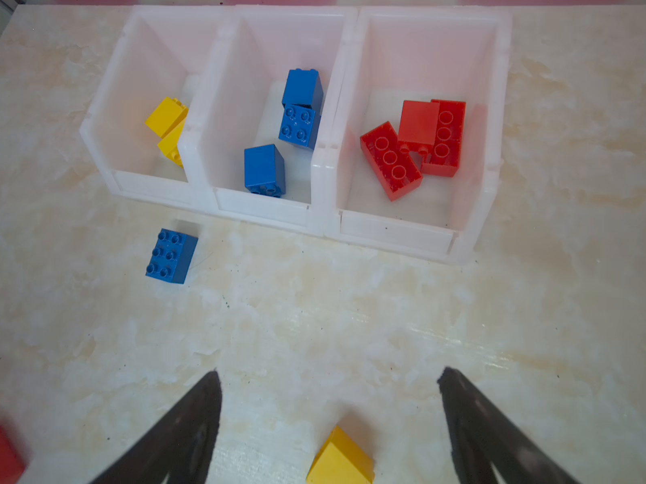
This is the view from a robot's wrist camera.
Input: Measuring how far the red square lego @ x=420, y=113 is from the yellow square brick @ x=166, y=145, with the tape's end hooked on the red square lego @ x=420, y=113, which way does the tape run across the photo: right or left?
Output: left
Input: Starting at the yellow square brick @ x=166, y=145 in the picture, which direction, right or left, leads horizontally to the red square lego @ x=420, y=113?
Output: right
